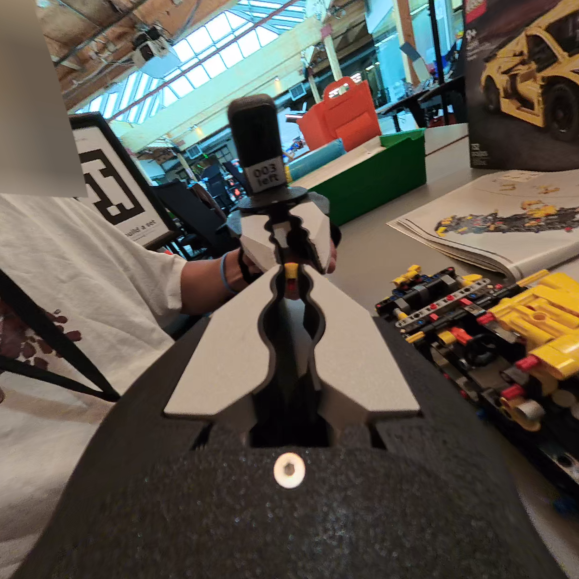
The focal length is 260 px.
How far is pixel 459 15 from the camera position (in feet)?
14.305

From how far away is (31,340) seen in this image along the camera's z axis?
23.9cm

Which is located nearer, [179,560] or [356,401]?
[179,560]

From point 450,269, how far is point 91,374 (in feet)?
1.211

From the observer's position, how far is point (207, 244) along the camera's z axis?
4.426ft

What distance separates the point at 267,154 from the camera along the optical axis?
0.829 feet

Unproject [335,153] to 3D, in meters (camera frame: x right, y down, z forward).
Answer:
(0.187, -0.549, 1.041)

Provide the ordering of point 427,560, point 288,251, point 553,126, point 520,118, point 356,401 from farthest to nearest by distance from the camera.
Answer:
point 520,118 → point 553,126 → point 288,251 → point 356,401 → point 427,560

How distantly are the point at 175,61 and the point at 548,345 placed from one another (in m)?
5.707

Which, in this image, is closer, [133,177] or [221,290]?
[221,290]

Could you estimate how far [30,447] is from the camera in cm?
20.4

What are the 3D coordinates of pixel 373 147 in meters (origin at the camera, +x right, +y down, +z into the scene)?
(0.222, -0.373, 0.675)

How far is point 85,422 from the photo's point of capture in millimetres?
241

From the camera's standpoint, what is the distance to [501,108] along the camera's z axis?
0.388 m

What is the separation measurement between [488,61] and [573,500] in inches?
21.13

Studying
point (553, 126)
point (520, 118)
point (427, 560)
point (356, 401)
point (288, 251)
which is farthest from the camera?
point (520, 118)

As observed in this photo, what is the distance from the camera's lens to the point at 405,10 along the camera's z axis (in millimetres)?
3985

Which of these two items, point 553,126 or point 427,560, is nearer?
point 427,560

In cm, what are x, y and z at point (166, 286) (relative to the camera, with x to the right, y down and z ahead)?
(-20.1, -0.5, 42.4)

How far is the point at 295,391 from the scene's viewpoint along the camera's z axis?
230 mm

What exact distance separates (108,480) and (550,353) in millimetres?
166

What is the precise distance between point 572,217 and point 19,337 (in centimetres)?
52.5

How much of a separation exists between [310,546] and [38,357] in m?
0.307
